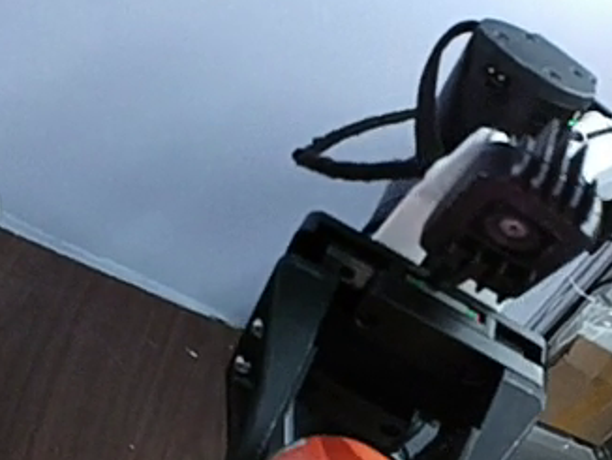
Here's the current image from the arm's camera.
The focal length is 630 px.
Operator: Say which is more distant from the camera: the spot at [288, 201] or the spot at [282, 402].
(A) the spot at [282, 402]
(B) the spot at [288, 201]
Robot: (B) the spot at [288, 201]
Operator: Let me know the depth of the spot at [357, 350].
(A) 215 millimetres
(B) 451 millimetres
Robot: (A) 215 millimetres
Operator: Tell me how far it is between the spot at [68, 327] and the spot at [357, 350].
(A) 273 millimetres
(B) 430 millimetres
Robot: (B) 430 millimetres
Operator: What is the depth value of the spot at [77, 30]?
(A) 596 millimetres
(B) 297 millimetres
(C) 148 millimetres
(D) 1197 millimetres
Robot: (A) 596 millimetres
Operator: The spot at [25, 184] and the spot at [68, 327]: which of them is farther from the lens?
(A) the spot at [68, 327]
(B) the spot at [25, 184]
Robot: (B) the spot at [25, 184]
